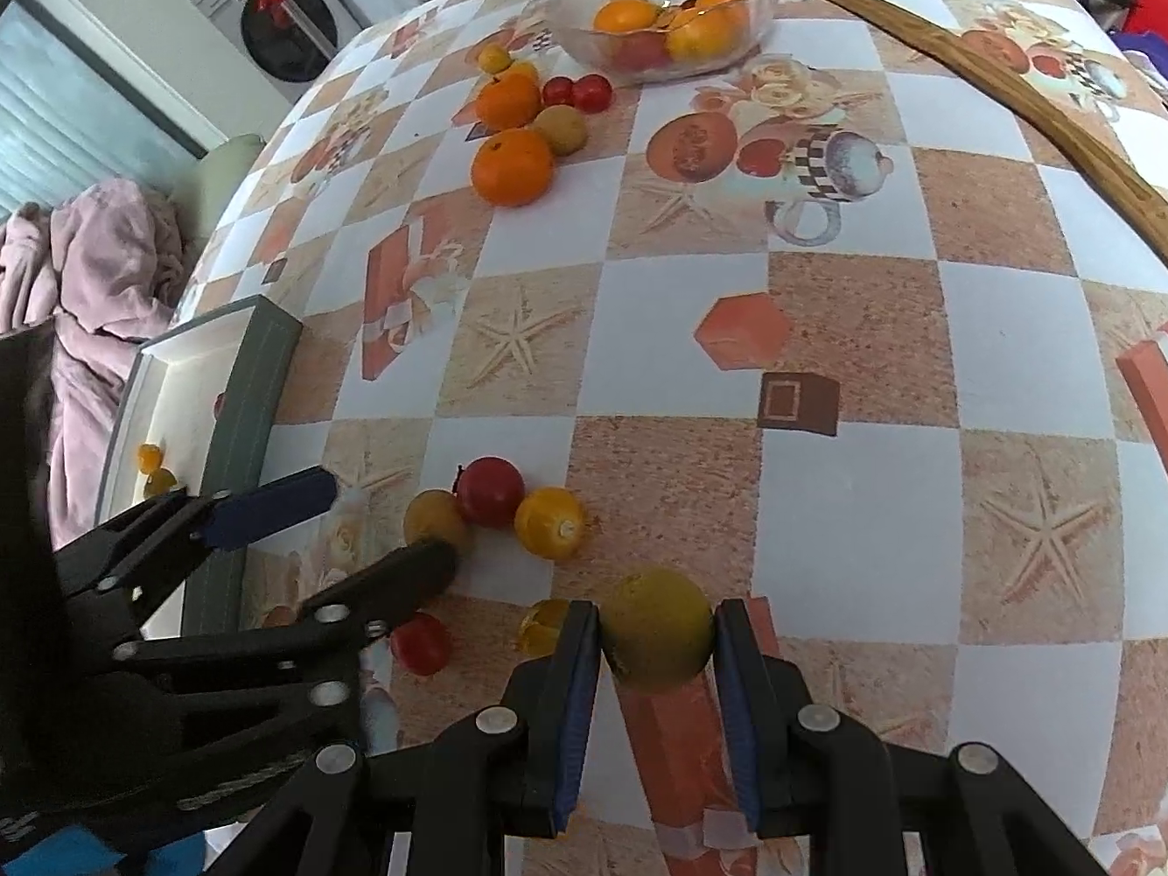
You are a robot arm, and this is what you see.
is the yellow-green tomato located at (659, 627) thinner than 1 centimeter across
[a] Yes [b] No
[b] No
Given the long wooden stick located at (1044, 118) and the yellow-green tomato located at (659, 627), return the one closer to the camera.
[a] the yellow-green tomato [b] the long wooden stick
[a] the yellow-green tomato
